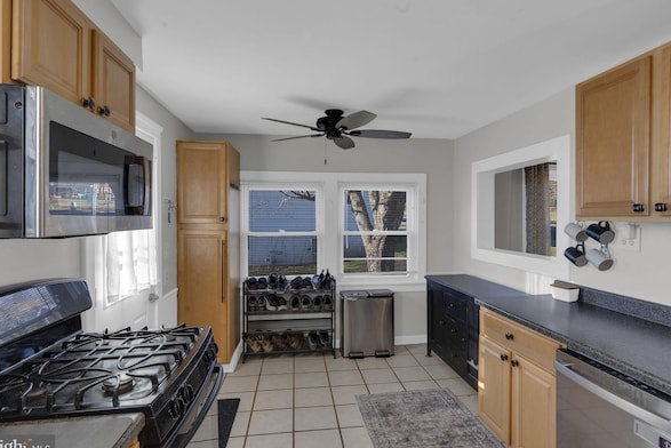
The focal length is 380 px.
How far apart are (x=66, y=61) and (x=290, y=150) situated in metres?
3.08

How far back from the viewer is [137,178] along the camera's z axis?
152 centimetres

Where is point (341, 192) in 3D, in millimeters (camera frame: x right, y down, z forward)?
(69, -373, 4481)

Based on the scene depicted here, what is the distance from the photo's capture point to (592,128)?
2185 mm

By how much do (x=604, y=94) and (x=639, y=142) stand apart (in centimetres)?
39

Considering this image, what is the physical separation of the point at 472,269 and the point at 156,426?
11.8 ft

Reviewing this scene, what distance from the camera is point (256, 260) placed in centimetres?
445

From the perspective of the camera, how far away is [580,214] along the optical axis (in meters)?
2.30

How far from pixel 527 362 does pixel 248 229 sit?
124 inches

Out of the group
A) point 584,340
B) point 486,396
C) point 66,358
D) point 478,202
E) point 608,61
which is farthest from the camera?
point 478,202

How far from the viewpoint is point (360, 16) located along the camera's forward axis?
176cm

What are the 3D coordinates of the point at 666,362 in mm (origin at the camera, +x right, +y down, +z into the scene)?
(1343, 562, 1525)

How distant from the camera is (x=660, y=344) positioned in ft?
5.74

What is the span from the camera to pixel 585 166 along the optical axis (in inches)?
88.0

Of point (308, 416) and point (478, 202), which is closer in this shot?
point (308, 416)

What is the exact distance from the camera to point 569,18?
5.78 feet

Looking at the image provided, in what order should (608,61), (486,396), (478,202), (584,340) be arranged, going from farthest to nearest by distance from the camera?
(478,202), (486,396), (608,61), (584,340)

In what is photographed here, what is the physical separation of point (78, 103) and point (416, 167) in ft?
12.0

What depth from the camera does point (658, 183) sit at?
5.87 ft

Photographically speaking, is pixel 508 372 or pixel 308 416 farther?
pixel 308 416

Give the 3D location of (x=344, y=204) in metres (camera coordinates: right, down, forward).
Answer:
(0.11, -0.24, 4.52)

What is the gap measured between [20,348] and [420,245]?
3773 millimetres
